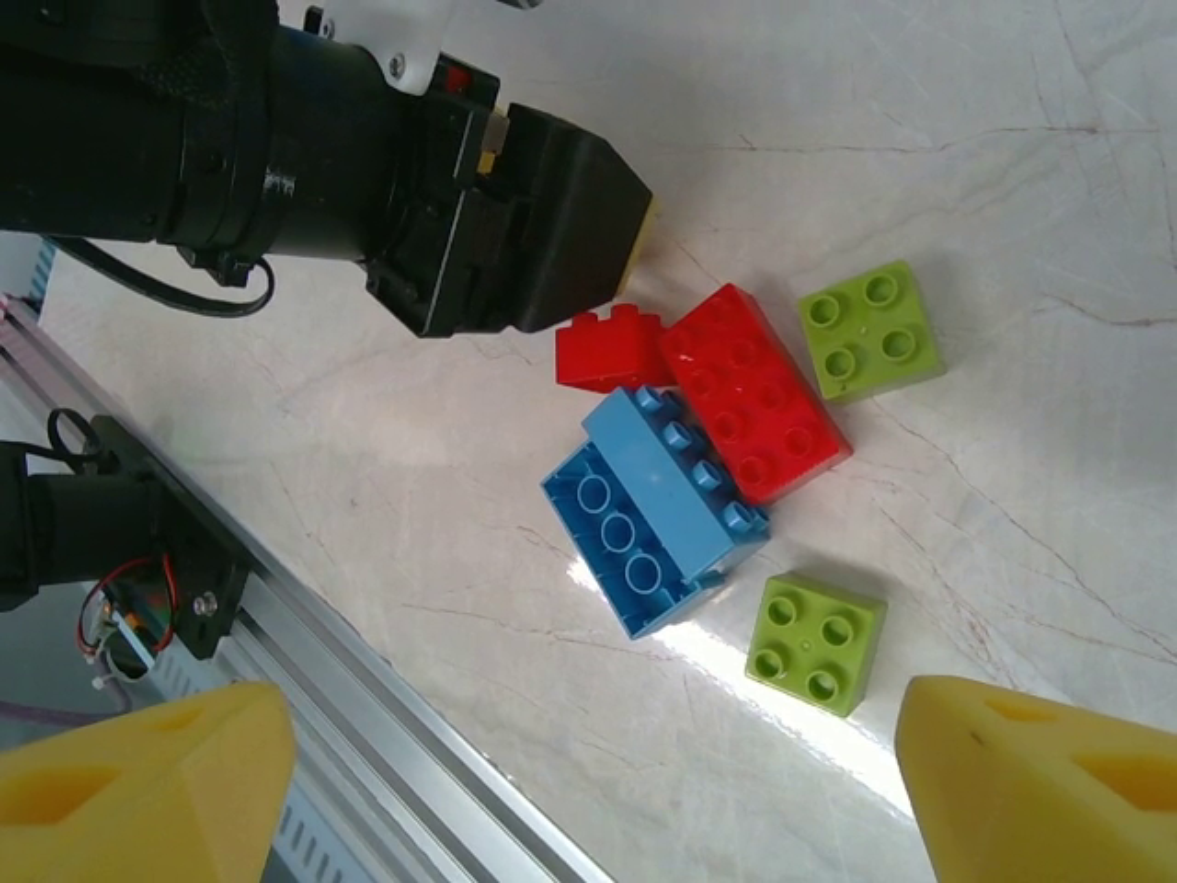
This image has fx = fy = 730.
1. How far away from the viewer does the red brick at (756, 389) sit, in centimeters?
about 21.7 cm
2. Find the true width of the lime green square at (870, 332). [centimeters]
about 3.2 cm
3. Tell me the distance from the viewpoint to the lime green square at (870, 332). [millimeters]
about 203 mm
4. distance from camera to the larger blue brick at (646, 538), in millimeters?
about 239 mm
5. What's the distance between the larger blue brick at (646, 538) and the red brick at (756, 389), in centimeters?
about 6.1 cm
